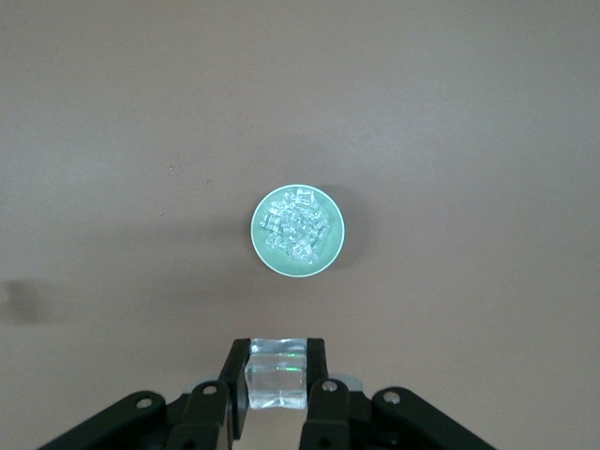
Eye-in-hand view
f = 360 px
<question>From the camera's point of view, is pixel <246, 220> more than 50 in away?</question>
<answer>No</answer>
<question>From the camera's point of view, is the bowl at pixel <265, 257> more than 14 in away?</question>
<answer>Yes</answer>
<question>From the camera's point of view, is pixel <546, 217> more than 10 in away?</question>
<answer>Yes</answer>
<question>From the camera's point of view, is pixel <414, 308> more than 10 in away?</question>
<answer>Yes</answer>
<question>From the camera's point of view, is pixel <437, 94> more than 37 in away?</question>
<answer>No</answer>
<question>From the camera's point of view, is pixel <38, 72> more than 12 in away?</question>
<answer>Yes</answer>
